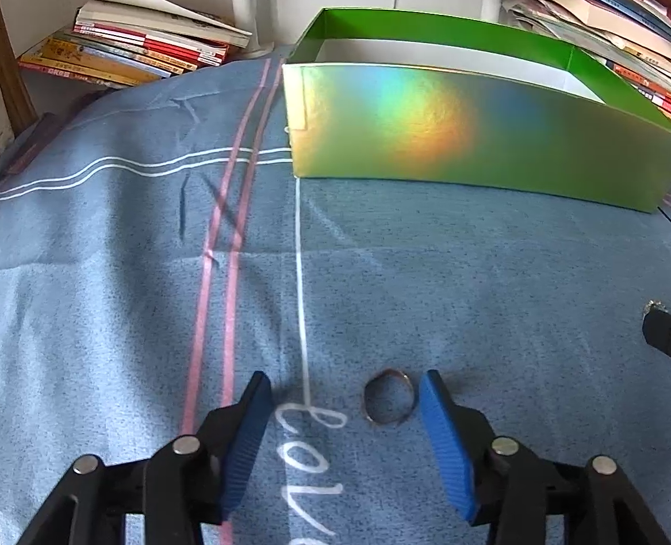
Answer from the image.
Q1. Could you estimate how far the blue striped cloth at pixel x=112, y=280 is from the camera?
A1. around 16.1 cm

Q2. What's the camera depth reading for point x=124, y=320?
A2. around 14.6 cm

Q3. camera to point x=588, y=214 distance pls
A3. around 18.9 cm

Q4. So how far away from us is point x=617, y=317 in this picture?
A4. around 13.9 cm

